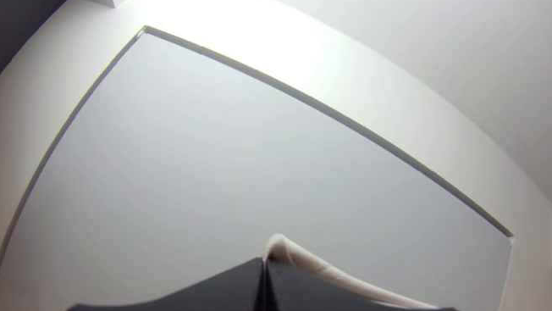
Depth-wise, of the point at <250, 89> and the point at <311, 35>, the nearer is the point at <250, 89>.
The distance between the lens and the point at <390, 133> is 40.6 inches.
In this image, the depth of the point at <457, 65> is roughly 40.6 inches.
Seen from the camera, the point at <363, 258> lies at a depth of 32.7 inches.
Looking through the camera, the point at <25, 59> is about 37.9 inches away.
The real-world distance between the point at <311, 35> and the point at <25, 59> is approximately 53.2 inches.
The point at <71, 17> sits 43.1 inches from the camera.
